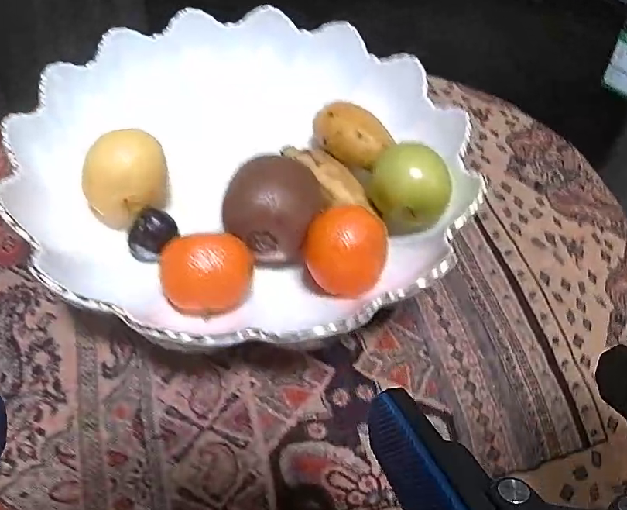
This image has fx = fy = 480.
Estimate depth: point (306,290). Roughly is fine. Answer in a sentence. From the lens, point (306,290) is about 11 inches away.
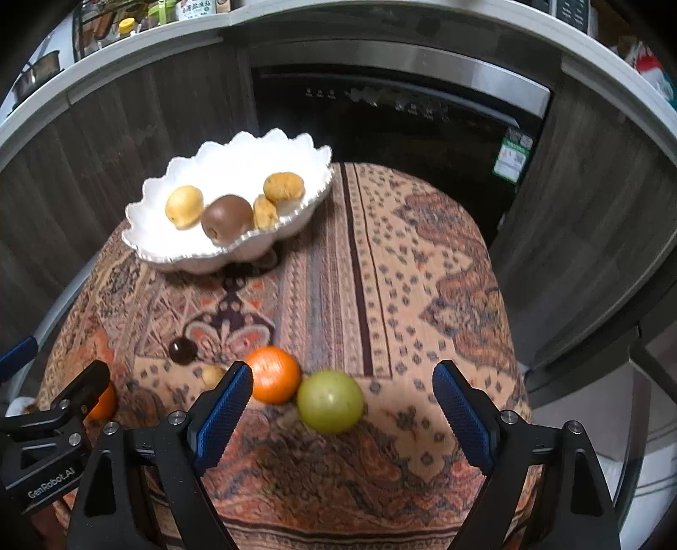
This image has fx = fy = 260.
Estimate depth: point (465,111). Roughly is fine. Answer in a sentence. From the lens, point (465,111) is about 12 inches away.
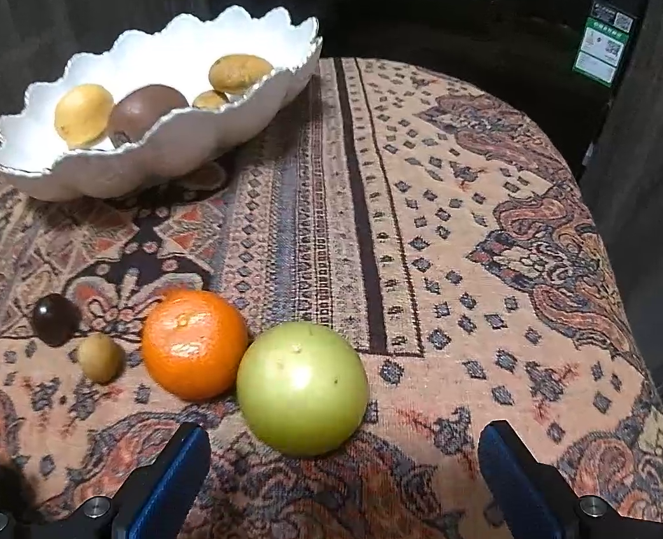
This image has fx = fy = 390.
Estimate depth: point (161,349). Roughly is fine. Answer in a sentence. From the lens, point (161,349) is about 6 inches away.
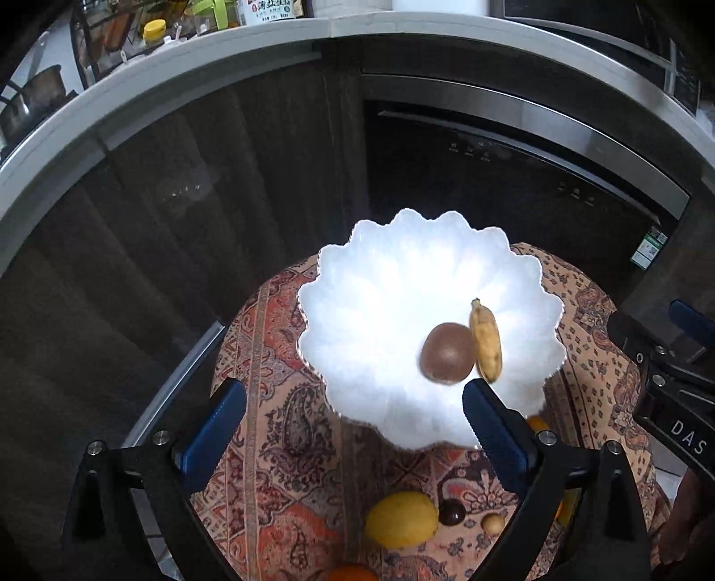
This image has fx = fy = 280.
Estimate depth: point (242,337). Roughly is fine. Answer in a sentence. From the lens, point (242,337) is about 13 inches away.
